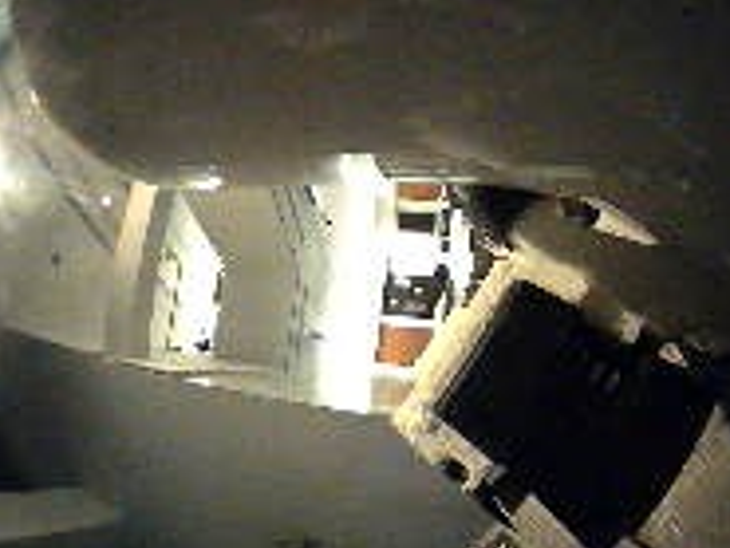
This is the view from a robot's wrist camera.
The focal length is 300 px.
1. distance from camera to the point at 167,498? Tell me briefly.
The depth of the point at 167,498 is 1608 millimetres.
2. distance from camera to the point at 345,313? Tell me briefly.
The depth of the point at 345,313 is 5256 millimetres.
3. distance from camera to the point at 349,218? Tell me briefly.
The depth of the point at 349,218 is 5656 millimetres.
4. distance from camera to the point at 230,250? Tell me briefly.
The depth of the point at 230,250 is 3973 millimetres.
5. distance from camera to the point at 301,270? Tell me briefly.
The depth of the point at 301,270 is 4272 millimetres.
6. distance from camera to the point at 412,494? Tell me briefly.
The depth of the point at 412,494 is 1495 millimetres.
